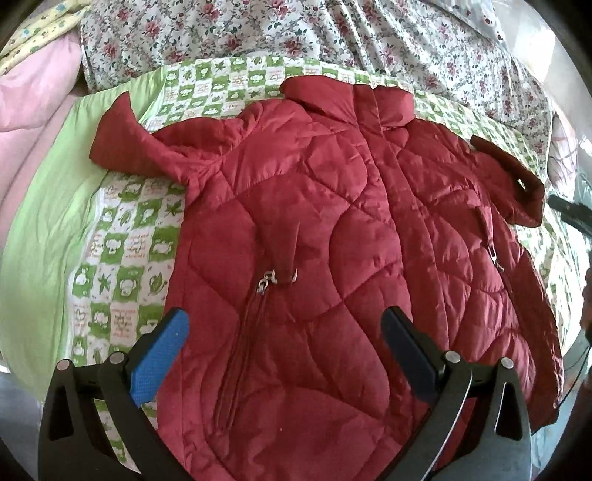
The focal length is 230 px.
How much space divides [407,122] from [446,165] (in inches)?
4.99

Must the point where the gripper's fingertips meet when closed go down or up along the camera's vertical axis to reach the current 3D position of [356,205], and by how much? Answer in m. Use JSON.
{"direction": "up", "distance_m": 0.078}

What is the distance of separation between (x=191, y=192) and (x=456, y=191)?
358mm

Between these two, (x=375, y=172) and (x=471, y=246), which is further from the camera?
(x=375, y=172)

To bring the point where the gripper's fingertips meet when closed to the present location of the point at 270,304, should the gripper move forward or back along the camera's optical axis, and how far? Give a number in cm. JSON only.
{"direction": "forward", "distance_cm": 7.7}

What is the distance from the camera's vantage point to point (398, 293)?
216 millimetres

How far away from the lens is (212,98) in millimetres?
404

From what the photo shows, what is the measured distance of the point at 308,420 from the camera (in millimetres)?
157

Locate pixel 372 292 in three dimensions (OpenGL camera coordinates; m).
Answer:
(0.088, -0.051, -0.215)

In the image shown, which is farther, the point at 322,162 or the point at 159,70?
the point at 159,70

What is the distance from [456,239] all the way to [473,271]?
4.6cm

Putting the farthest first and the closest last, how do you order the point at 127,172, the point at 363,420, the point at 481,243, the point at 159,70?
the point at 159,70 → the point at 127,172 → the point at 481,243 → the point at 363,420

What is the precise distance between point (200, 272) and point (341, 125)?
0.307m

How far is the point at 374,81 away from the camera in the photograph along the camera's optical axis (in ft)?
1.370

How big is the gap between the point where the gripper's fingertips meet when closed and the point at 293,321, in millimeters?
80

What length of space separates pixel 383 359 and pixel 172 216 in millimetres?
300

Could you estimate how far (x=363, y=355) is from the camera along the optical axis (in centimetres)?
18.8

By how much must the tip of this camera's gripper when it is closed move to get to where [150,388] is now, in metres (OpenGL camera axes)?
(-0.052, -0.021, 0.067)

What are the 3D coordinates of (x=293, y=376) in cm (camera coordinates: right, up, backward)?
(0.7, -11.8, -17.5)

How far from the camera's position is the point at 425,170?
291 millimetres

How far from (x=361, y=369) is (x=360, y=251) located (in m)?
0.121

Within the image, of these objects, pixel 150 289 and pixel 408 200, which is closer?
pixel 150 289

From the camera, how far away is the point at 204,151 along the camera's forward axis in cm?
25.6

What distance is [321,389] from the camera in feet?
0.560

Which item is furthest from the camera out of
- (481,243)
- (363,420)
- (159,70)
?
(159,70)

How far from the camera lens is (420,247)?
23.6cm

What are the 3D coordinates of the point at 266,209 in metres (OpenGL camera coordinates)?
(-0.019, 0.035, -0.242)
